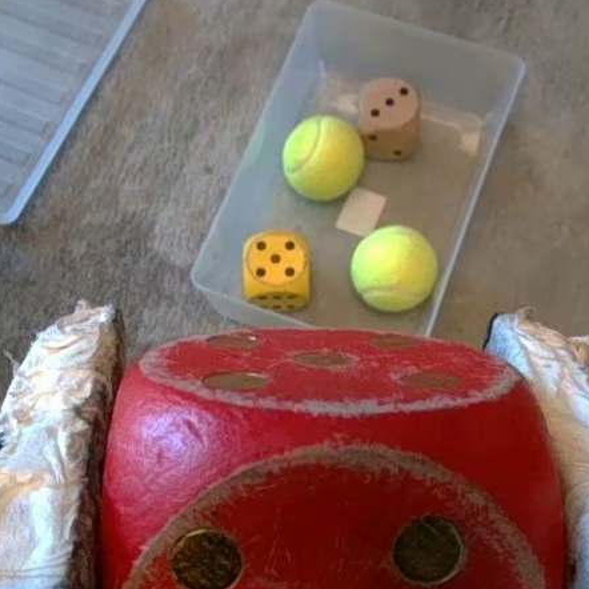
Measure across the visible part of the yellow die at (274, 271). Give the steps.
Actual span ≈ 5.2 cm
Edge pixels: (243, 271), (309, 271)
Span in pixels = 309 - 243 = 66 px
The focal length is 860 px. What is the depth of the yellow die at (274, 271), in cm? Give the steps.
Depth = focal length · actual span / span in pixels = 860 · 5.2 / 66 = 67.8 cm
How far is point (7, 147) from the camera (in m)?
0.775
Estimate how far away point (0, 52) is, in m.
0.803
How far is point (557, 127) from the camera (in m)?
0.742
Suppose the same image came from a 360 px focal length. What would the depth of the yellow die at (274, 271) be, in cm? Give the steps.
Depth = focal length · actual span / span in pixels = 360 · 5.2 / 66 = 28.4 cm
